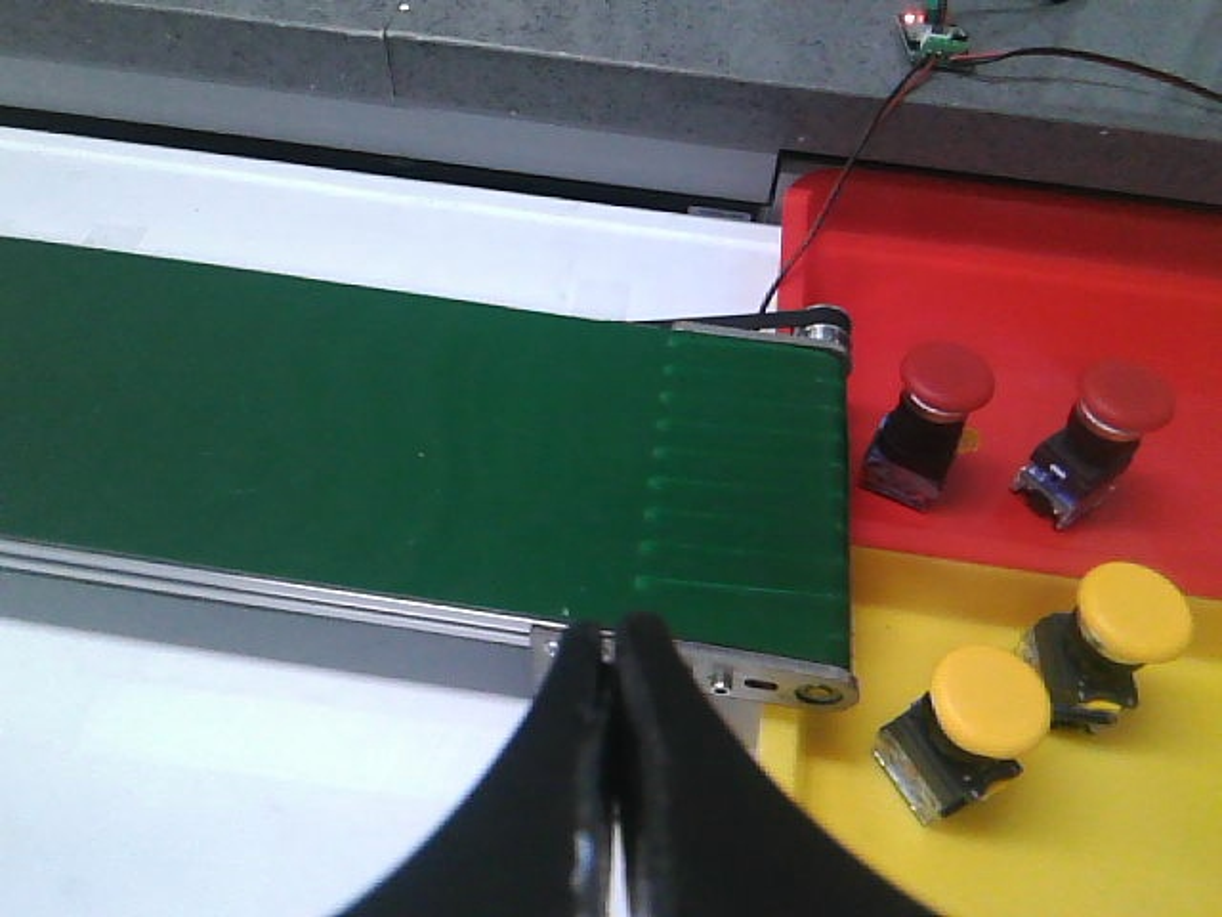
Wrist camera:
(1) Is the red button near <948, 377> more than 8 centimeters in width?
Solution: No.
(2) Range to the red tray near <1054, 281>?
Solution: 54.7 centimeters.
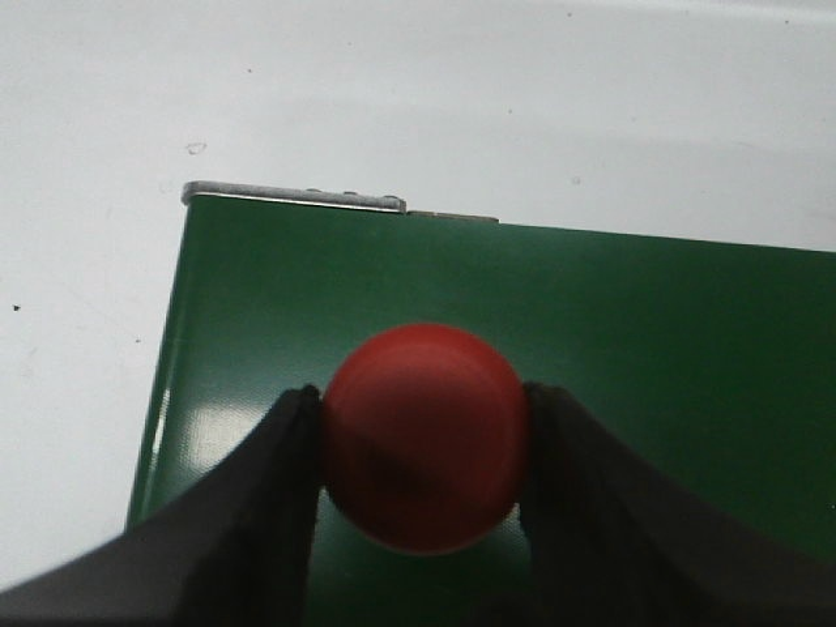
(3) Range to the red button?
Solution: 10.7 centimeters.
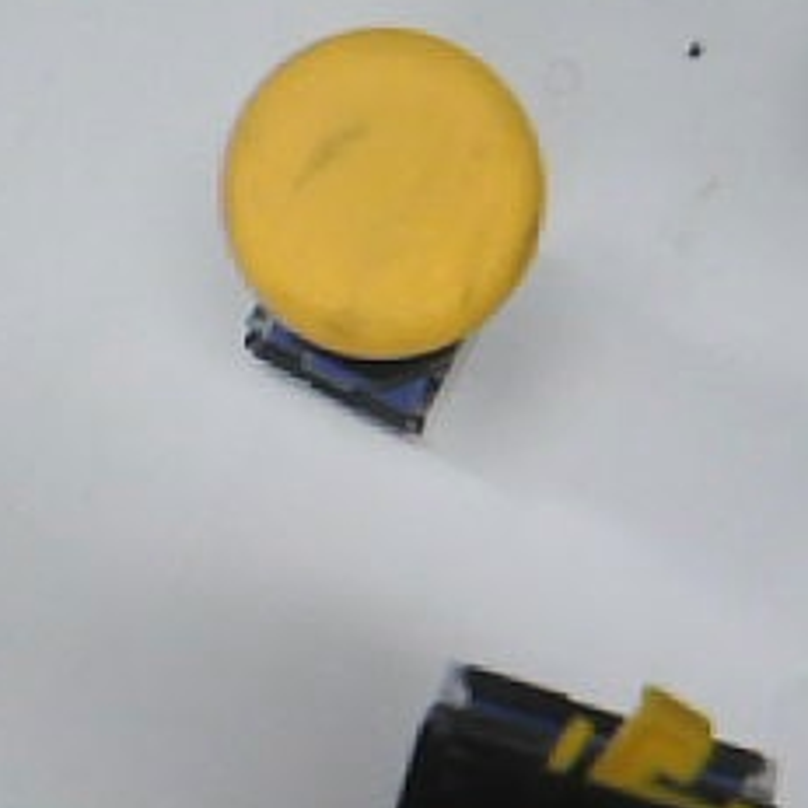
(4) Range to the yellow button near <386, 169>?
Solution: 20.1 centimeters.
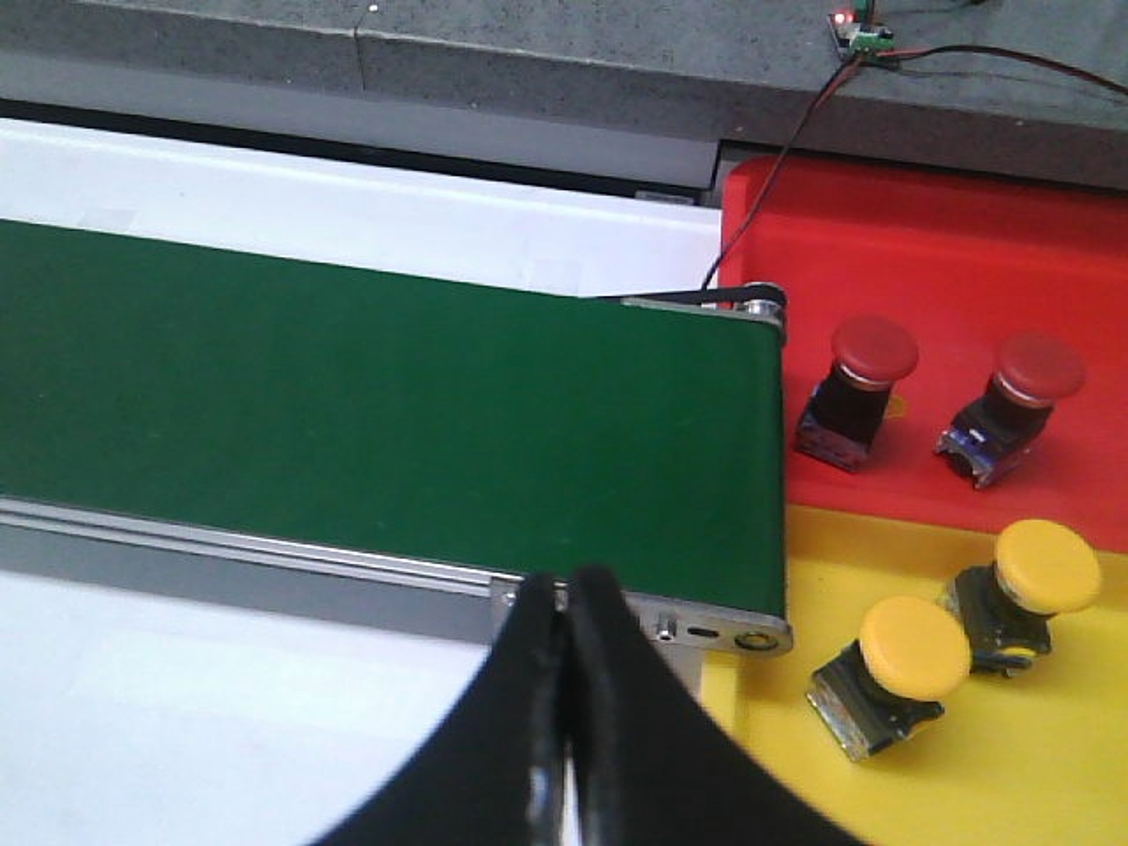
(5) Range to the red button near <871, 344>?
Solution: 38.8 centimeters.
